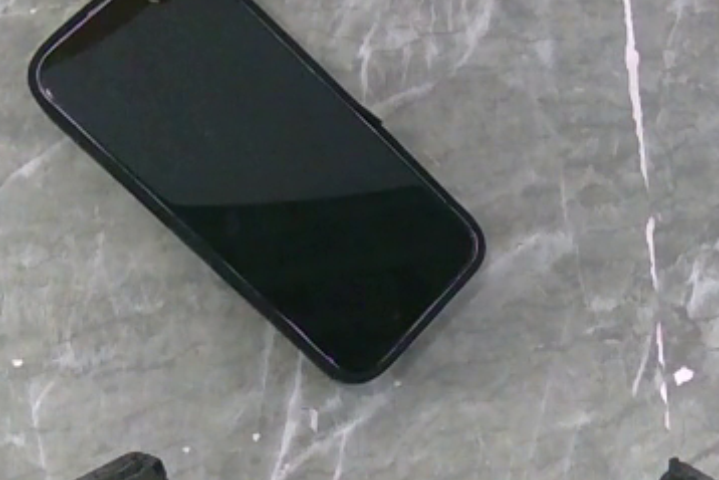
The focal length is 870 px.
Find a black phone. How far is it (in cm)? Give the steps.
Location: (177, 83)
Opposite edges: (91, 2), (431, 320)
Size in pixels = √((431 - 91)² + (320 - 2)²) = 466 px
True size ≈ 15.2 cm
Distance = focal length × true size / size in pixels = 870 × 15.2 / 466 = 28.4 cm
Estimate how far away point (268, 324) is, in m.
0.298
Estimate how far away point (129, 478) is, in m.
0.132
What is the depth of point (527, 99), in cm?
33.1
